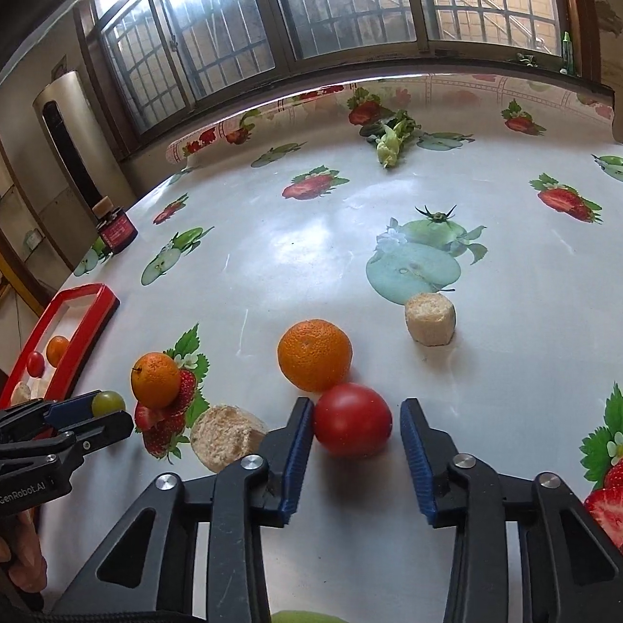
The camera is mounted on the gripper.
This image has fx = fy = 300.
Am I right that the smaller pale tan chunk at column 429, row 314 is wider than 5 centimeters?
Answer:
No.
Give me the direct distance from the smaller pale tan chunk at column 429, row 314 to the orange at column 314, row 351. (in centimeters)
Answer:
5.7 centimeters.
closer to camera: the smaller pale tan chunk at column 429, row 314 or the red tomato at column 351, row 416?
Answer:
The red tomato.
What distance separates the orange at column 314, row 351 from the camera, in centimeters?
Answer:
12.8 centimeters.
